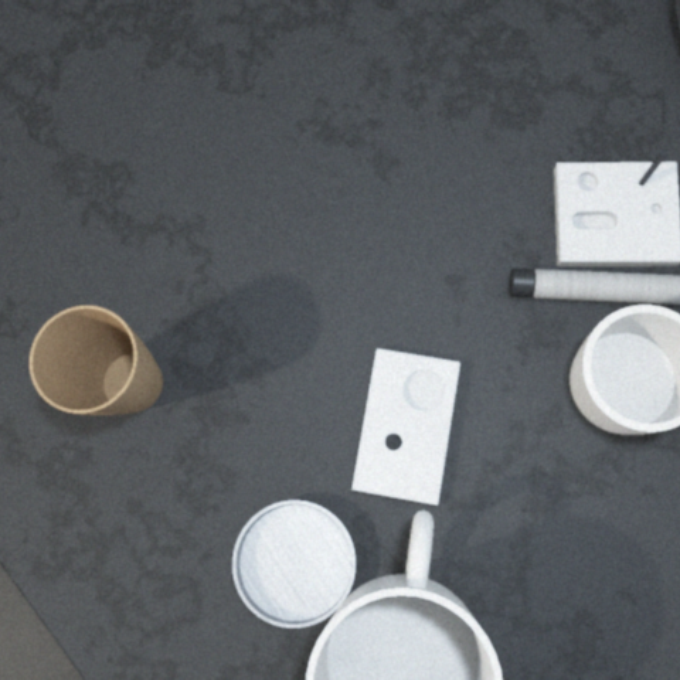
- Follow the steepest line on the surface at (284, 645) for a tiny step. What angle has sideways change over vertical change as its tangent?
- 90°.
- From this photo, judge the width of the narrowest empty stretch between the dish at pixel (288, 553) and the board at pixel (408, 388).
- 1.8 cm.
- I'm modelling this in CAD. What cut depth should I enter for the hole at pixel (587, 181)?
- 0.6 cm.
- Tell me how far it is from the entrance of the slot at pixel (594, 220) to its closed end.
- 0.8 cm.
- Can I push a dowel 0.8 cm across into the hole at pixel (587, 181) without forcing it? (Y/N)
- Y.
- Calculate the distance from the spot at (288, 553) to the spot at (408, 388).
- 11.8 cm.
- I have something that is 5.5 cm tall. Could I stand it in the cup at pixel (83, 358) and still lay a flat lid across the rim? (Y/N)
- Y.
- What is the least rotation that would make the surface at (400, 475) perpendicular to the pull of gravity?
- 0°.
